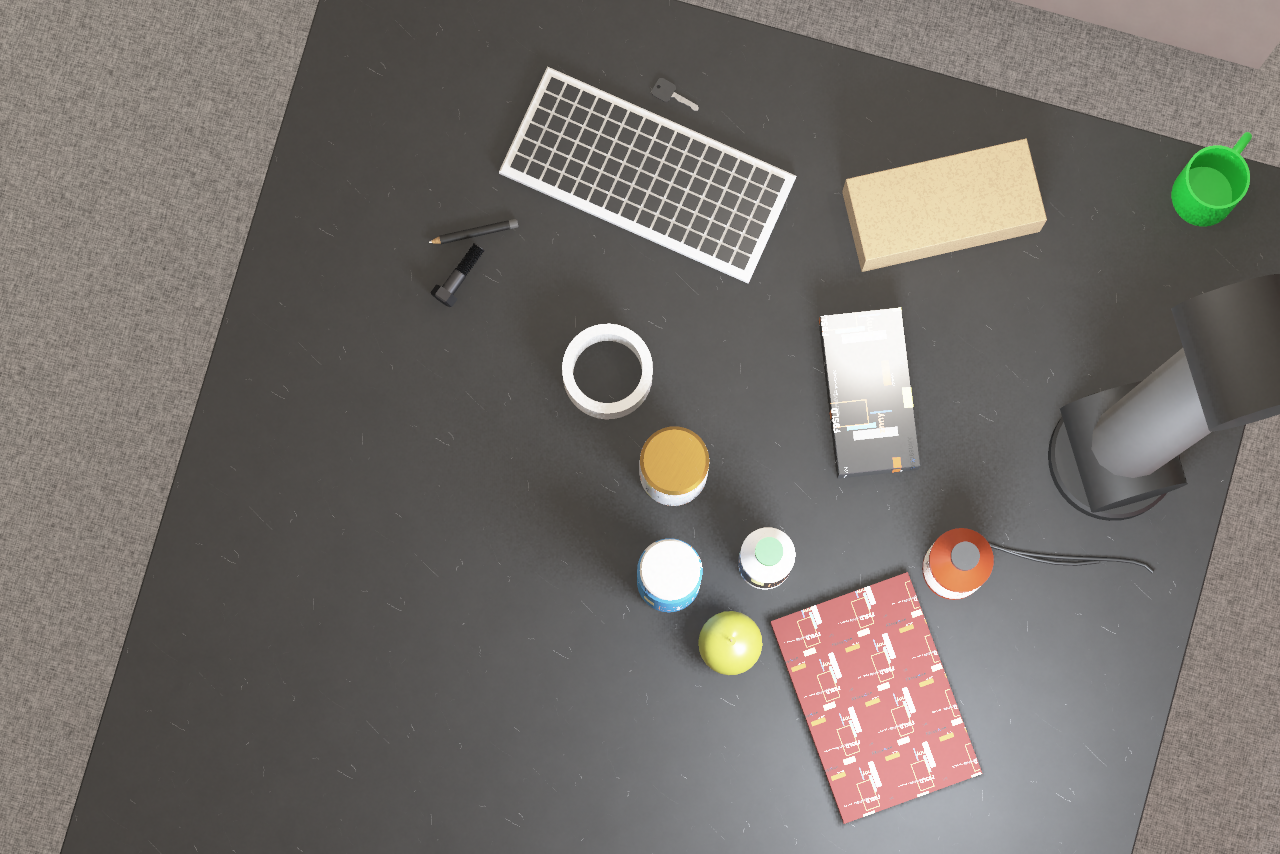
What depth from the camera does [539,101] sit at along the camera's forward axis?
13.107ft

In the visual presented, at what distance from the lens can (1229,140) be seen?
4935 millimetres

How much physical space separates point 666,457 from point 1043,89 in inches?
51.64

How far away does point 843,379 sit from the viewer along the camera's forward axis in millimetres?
3932

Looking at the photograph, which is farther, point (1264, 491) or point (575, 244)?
point (1264, 491)

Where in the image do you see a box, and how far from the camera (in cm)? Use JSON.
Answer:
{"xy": [944, 205], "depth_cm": 392.2}

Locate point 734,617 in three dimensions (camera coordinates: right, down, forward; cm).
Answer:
(10.1, 20.4, 388.1)

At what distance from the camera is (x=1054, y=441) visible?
3.927m

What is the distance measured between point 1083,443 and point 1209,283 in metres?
0.279

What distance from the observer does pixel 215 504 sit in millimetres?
3949

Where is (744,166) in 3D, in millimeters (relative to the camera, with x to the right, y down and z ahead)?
(115, -287, 3983)

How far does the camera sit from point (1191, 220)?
3977mm

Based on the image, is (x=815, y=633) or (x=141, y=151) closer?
(x=815, y=633)

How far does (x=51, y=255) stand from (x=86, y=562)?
422mm

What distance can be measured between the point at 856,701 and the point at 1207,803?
3.503 feet

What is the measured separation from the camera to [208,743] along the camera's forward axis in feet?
12.843

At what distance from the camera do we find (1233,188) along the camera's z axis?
398.2 centimetres
